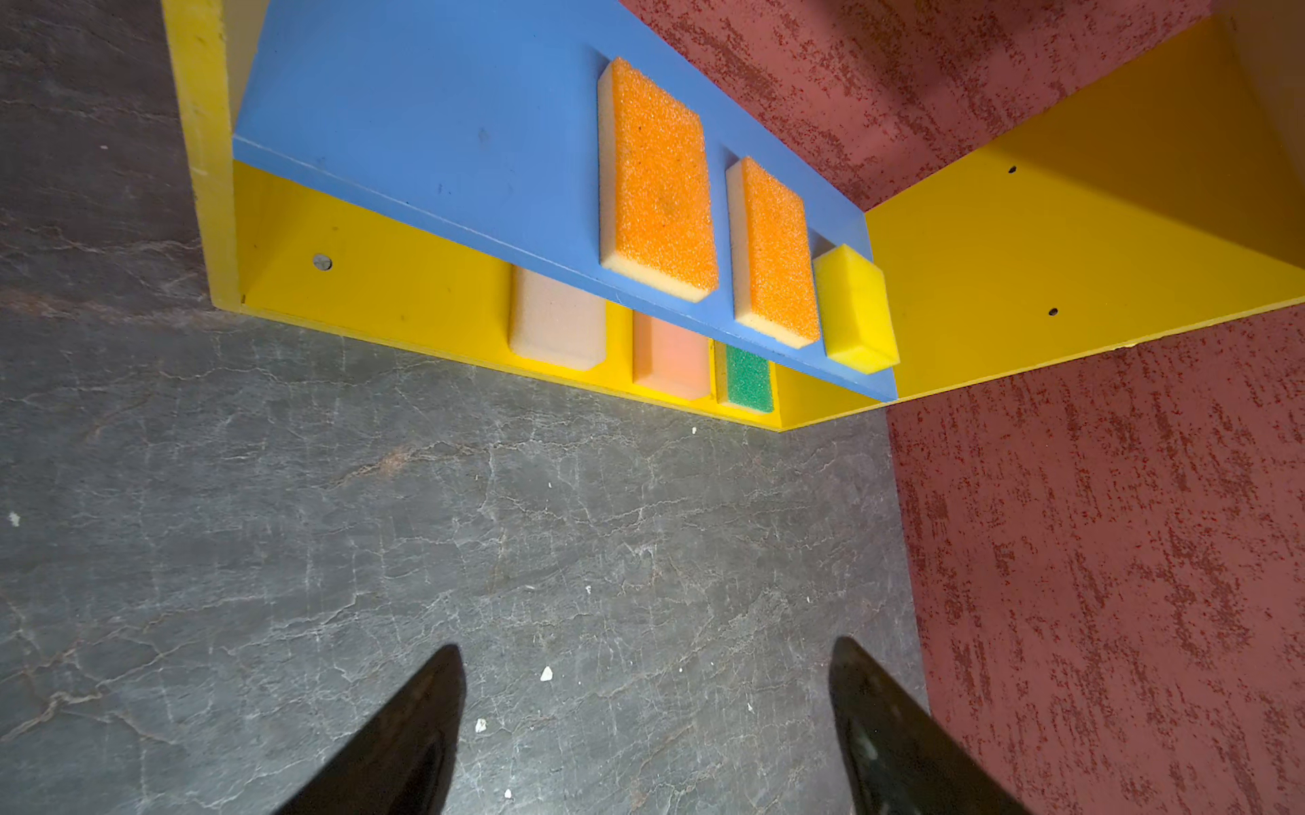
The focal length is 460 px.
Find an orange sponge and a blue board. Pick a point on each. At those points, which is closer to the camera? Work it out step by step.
Orange sponge: pixel (659, 242), depth ≈ 24.3 cm
Blue board: pixel (423, 109), depth ≈ 19.6 cm
Comparison: 19.6 < 24.3
Closer: blue board
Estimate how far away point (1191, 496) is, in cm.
53.6
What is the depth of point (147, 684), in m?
0.205
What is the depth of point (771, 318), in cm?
30.3
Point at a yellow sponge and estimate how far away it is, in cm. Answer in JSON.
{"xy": [858, 337], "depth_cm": 35.5}
